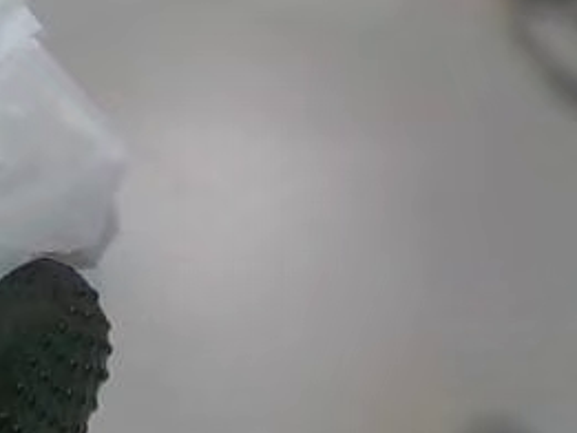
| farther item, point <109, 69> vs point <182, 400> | point <109, 69> |
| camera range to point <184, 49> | 22.1 cm |
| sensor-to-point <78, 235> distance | 16.5 cm |
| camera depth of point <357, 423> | 15.8 cm |
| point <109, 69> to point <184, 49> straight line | 2.0 cm |
